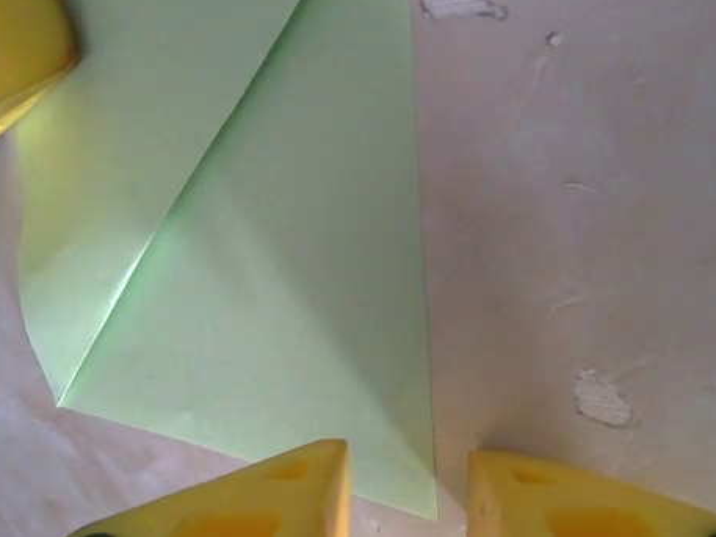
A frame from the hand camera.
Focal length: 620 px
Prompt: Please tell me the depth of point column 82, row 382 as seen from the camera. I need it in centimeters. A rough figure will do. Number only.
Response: 15

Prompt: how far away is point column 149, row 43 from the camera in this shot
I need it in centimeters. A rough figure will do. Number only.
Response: 11

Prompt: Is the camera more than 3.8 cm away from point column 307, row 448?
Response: yes

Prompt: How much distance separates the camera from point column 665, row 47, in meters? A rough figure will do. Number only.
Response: 0.06

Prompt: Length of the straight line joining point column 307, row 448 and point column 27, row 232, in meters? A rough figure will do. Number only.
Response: 0.09

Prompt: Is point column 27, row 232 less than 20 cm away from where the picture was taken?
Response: yes

